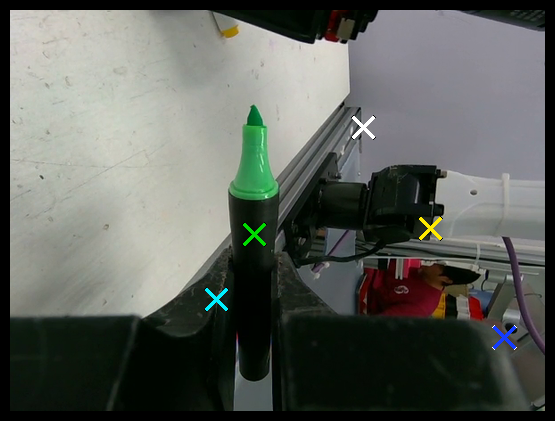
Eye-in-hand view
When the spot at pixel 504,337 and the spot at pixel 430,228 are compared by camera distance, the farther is the spot at pixel 504,337.
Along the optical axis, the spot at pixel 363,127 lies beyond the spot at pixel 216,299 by 23.8 in.
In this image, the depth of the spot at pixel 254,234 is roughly 4.4 in.
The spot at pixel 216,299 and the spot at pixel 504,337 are 37.3 in apart.
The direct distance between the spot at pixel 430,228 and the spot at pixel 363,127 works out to 14.1 in.
